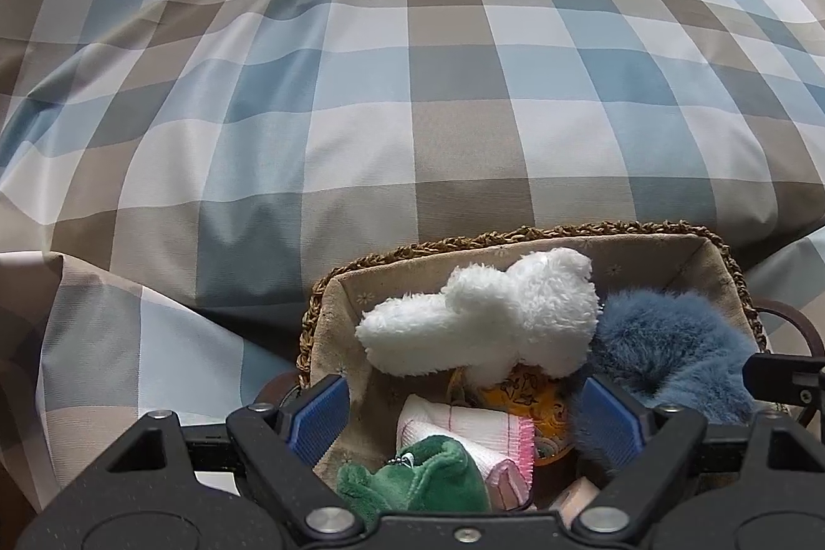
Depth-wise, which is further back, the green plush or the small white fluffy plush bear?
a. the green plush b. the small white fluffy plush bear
b
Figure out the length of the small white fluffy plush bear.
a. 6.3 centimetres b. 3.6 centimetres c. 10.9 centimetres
c
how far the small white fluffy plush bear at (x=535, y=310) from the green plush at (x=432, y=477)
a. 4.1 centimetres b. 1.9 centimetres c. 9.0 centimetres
c
